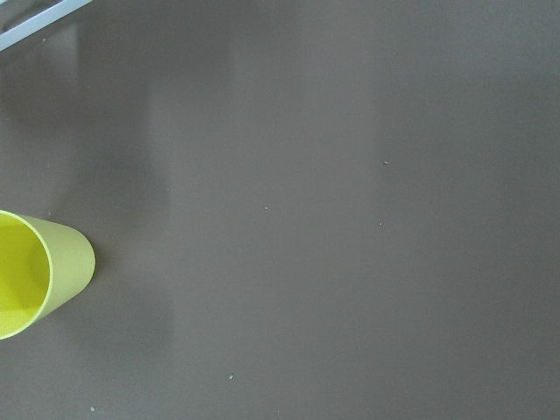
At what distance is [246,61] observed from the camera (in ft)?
1.049

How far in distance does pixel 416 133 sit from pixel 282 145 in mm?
107

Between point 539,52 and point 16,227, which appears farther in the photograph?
point 539,52

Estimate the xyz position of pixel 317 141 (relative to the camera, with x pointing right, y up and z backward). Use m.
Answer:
(0.029, 0.056, -0.319)

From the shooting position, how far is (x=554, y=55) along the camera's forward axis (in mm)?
325

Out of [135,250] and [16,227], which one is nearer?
[16,227]

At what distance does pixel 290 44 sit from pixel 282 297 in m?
0.199

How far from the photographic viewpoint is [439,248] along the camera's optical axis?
31.7cm

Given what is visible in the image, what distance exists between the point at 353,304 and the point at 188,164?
16.8 centimetres

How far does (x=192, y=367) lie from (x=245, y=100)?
209mm

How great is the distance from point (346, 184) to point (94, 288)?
0.209 meters

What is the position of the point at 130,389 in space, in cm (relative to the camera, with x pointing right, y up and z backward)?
(-11.3, -13.5, -30.8)

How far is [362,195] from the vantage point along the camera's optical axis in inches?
12.51

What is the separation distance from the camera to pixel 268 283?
0.313m

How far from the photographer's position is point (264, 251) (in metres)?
0.314

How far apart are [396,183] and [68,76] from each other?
0.269m

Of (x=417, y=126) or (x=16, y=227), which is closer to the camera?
(x=16, y=227)

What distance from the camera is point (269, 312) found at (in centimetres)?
31.3

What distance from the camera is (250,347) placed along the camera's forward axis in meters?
0.311

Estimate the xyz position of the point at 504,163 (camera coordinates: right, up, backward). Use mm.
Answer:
(177, 39, -321)

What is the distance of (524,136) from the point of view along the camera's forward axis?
1.057 ft
